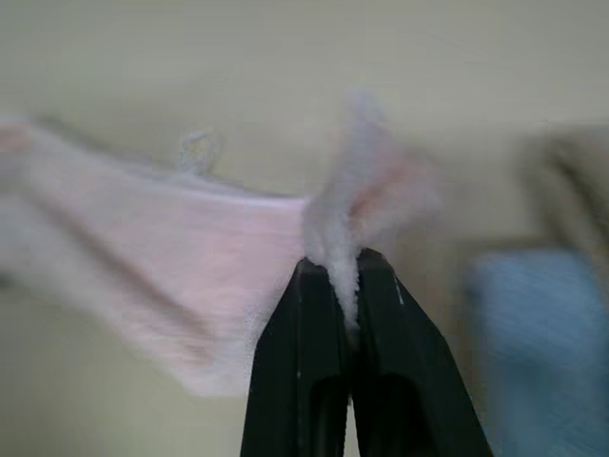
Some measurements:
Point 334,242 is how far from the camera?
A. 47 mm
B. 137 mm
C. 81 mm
C

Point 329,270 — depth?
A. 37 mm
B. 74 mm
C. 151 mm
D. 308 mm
B

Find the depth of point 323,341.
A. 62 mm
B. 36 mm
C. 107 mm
A

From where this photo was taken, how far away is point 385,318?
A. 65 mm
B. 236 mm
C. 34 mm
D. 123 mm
A

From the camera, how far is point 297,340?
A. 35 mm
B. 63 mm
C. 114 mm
B

